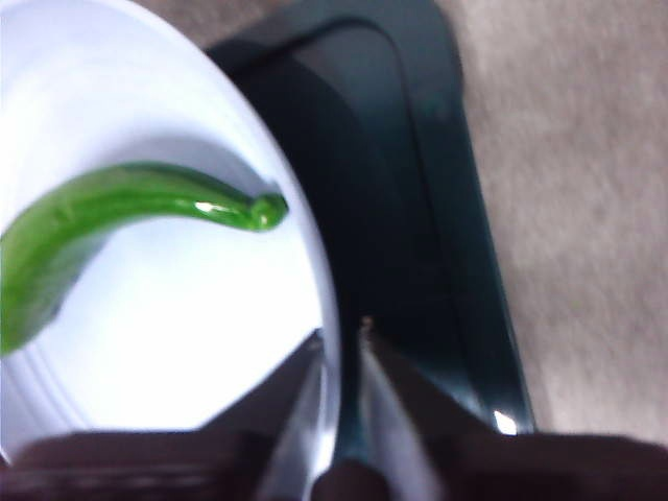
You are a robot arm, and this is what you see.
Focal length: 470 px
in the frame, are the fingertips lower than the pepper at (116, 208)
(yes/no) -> Yes.
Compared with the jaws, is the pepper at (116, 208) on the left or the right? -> My answer: left.
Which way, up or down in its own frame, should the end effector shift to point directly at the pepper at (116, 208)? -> The gripper should go up.
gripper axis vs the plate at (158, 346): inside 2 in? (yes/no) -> no
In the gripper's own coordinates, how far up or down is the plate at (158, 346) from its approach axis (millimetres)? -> Move the gripper 28 mm down.
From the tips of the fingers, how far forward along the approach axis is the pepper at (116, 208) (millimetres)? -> The pepper at (116, 208): 36 mm.
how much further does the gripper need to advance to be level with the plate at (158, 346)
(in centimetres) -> 5.1 cm in the pointing direction.
